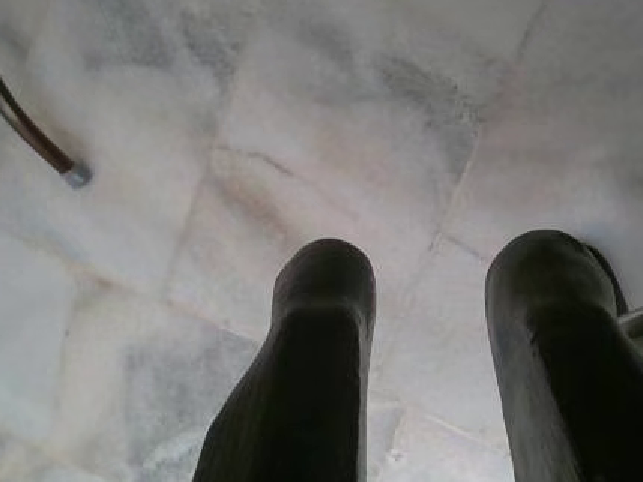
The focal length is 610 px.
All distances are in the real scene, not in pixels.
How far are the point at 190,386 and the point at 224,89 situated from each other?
30.9 centimetres

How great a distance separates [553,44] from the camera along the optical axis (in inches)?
20.26

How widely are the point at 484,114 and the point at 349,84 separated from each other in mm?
130

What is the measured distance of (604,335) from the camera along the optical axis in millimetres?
69

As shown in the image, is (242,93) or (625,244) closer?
(625,244)

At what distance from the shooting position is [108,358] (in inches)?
27.08

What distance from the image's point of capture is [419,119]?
1.841ft

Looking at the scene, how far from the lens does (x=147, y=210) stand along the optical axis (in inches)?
25.94

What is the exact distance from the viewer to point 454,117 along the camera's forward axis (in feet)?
1.80

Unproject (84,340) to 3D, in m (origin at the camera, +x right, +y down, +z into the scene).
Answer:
(-0.254, 0.108, 0.695)

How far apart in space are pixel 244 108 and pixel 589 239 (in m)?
0.35

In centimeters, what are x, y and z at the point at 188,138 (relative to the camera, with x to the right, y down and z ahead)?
(-13.2, -10.3, 63.6)

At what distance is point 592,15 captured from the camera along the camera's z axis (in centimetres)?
50.2

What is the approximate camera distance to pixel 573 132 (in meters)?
0.52

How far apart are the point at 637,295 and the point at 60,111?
1.971 feet

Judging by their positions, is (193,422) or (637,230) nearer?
(637,230)

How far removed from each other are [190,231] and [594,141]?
401 mm

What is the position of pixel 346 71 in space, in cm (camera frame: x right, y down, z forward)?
(2.4, -16.0, 57.8)

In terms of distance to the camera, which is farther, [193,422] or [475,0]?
[193,422]

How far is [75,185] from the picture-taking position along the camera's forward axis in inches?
26.64

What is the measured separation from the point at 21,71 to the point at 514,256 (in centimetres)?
70.2
